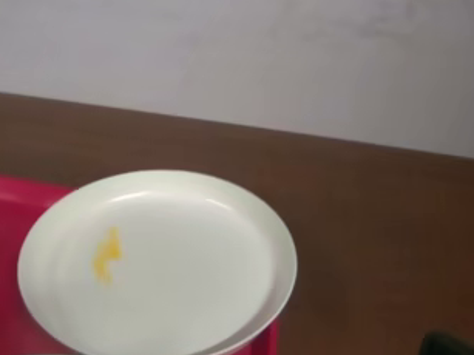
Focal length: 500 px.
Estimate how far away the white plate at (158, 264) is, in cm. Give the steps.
Actual size ≈ 18.4 cm
Edge pixels: (19, 270), (295, 270)
Size in the image = 295 - 19 = 276 px
Distance from the camera = focal length × actual size / size in the image = 500 × 18.4 / 276 = 33.3 cm
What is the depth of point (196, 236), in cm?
38.2
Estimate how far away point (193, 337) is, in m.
0.307
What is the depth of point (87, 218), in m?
0.389
